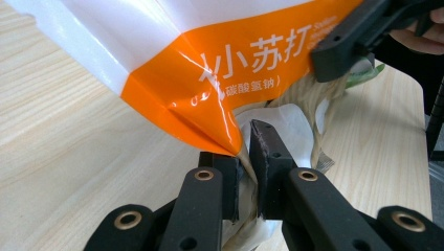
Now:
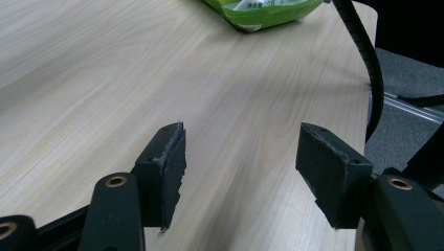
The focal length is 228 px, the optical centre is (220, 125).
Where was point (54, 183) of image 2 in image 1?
out of view
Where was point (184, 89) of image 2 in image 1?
hidden
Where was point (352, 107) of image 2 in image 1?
hidden
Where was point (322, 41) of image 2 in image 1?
[370, 120]
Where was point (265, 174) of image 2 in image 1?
out of view
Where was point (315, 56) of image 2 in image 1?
[365, 142]
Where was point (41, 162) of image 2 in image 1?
out of view
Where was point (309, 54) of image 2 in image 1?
[358, 138]
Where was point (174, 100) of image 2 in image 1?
hidden
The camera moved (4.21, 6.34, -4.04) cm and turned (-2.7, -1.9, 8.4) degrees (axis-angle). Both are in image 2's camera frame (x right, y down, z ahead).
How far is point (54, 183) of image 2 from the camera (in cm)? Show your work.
In image 1: out of view, so can't triangulate
Estimated depth ≈ 14.6 cm
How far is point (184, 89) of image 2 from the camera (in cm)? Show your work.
In image 1: hidden, so can't triangulate
Estimated depth ≈ 20.7 cm
